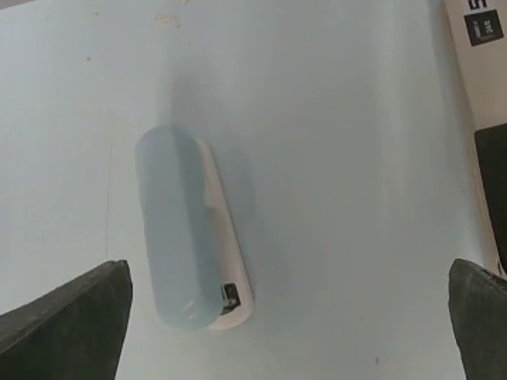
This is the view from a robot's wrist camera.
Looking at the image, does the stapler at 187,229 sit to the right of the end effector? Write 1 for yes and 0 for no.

0

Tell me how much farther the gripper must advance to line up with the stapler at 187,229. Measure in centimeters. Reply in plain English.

The gripper's remaining advance to be level with the stapler at 187,229 is 7.8 centimetres.

